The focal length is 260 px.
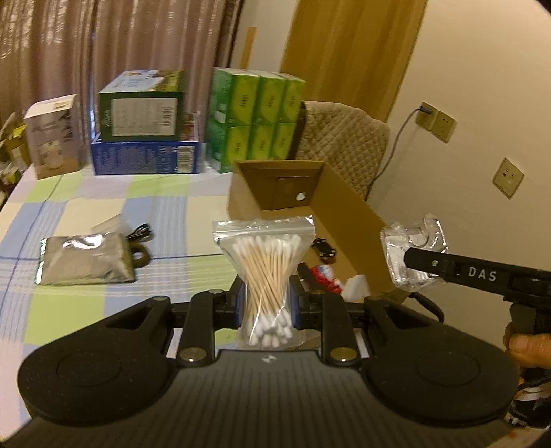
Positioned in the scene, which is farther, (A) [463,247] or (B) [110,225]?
(A) [463,247]

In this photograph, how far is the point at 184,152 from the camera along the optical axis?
59.0cm

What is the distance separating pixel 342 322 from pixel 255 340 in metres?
0.062

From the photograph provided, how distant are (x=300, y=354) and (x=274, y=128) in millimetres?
690

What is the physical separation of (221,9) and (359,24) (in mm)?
864

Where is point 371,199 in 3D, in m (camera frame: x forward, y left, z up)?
(1.073, -0.452, 0.083)

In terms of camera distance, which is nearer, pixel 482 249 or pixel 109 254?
pixel 109 254

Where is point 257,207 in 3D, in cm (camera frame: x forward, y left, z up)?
(38.1, 1.7, 1.6)

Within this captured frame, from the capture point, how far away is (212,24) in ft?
3.598

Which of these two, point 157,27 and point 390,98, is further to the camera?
point 157,27

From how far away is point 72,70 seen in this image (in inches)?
39.06

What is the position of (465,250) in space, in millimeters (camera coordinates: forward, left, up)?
(651, -640, -103)

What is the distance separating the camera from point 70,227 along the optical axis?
1.345ft

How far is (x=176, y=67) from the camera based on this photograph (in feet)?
4.072

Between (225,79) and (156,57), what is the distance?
1.062 m

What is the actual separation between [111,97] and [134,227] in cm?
29.3

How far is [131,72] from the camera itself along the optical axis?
586mm

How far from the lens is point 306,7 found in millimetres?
565

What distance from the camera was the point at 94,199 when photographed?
0.484 metres

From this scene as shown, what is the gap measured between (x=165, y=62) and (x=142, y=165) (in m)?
1.045

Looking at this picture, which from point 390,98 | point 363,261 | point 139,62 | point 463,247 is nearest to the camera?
point 363,261

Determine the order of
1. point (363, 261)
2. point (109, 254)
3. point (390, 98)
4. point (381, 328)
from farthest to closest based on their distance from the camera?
point (390, 98) > point (363, 261) > point (109, 254) > point (381, 328)

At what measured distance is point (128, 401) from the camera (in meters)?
0.038
